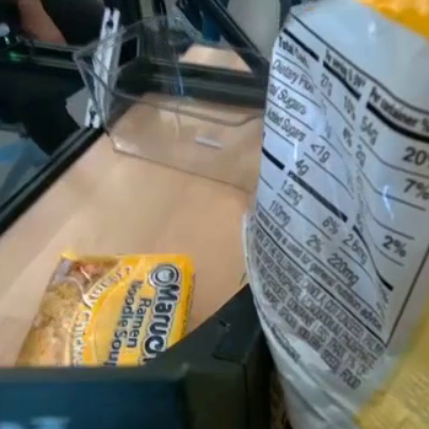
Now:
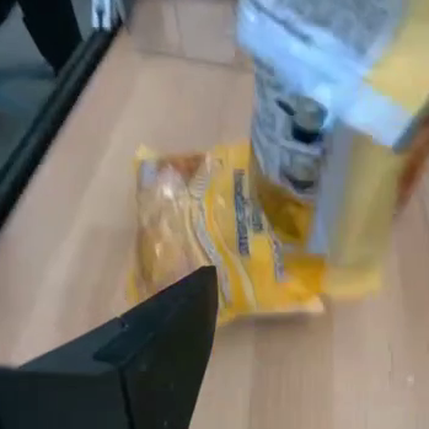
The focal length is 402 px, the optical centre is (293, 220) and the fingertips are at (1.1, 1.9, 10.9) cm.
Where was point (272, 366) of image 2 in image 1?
out of view
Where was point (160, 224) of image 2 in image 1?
[48, 326]
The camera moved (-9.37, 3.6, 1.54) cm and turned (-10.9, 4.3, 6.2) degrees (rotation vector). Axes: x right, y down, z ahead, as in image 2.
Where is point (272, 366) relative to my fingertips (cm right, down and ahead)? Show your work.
Match in image 1: out of view, so can't triangulate
Depth ~ 22.9 cm
Right of the camera = (x - centre x) * depth / focal length = (272 - 293) * 22.9 / 402 = -1.2 cm
Down from the camera = (y - centre y) * depth / focal length = (366 - 220) * 22.9 / 402 = 8.3 cm
From the fingertips = (right, down, depth) - fingertips = (-1.2, 8.3, 22.9) - (1.1, 1.9, 10.9) = (-2.3, 6.4, 12.0) cm
Between the fingers? no
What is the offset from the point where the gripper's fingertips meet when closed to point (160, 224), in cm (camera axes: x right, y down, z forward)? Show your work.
Match in image 1: (48, 326)
Lens distortion: small
Without the rotation = (48, 326) rotated by (10.9, -4.3, -6.2) degrees = (24, 278)
Parallax in x = 24 - 160 = -136 px
Pixels from centre = 24 - 293 = -269 px
Depth = (focal length * move right - pixels from centre * move ahead) / parallax = (402 * (-9.37) - (-269) * 1.54) / (-136) = (-3766.74 - (-414.26)) / (-136) = -3352.48 / (-136) = 24.7 cm
Right of the camera = (x - centre x) * depth / focal length = (160 - 293) * 24.7 / 402 = -8.2 cm
Down from the camera = (y - centre y) * depth / focal length = (224 - 220) * 24.7 / 402 = 0.2 cm
From the fingertips = (right, down, depth) - fingertips = (-8.2, 0.2, 24.7) - (1.1, 1.9, 10.9) = (-9.3, -1.7, 13.8) cm
Between the fingers? no
